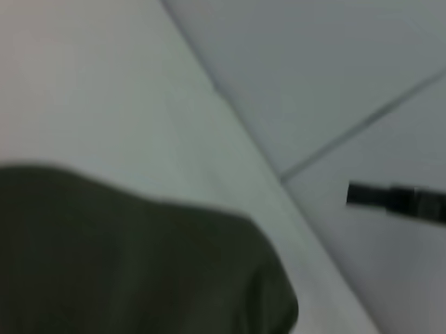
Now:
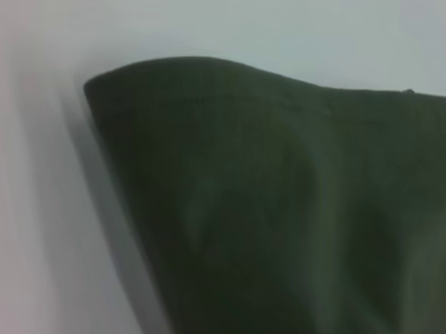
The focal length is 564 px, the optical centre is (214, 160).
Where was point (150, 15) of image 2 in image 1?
[16, 147]
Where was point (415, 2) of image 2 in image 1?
[220, 154]
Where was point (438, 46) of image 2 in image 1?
[238, 187]
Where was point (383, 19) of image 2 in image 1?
[194, 164]
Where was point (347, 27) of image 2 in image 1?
[167, 167]
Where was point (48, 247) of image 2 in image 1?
out of view
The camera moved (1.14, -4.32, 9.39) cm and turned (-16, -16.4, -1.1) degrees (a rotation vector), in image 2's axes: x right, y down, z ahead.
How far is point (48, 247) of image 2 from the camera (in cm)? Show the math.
Same point in image 1: out of view, so can't triangulate
Estimated depth ≈ 18.4 cm
